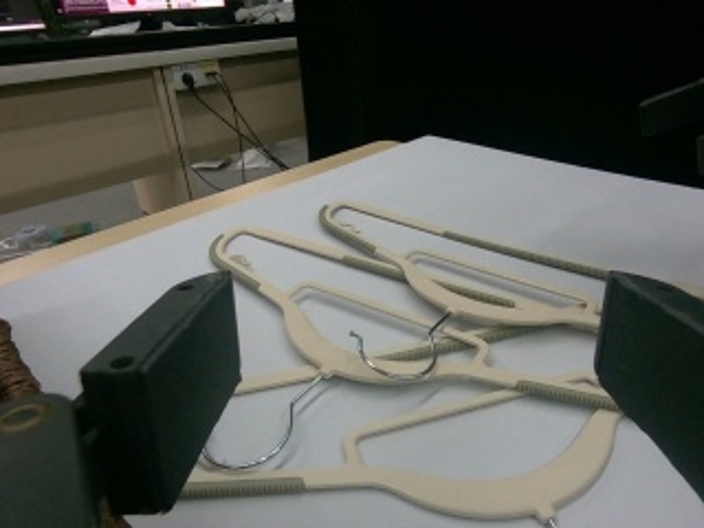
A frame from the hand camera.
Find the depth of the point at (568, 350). 30.2 cm
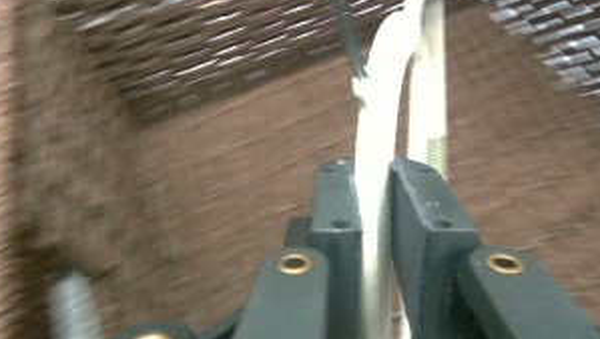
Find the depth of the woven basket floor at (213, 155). 27.3 cm
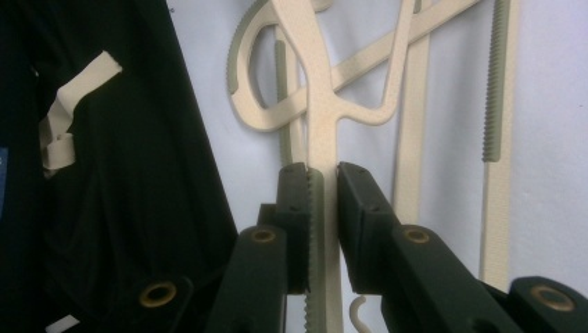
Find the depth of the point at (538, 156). 15.6 cm
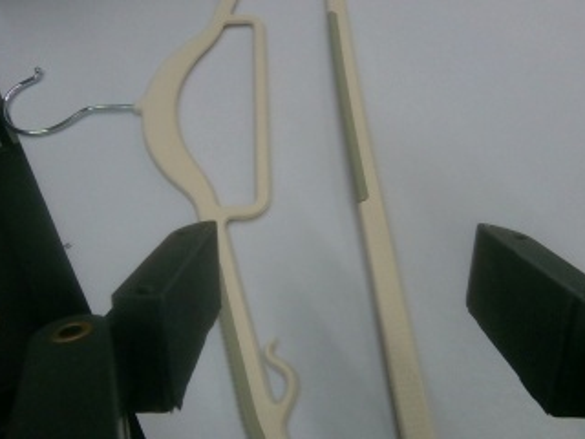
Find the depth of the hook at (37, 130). 22.8 cm
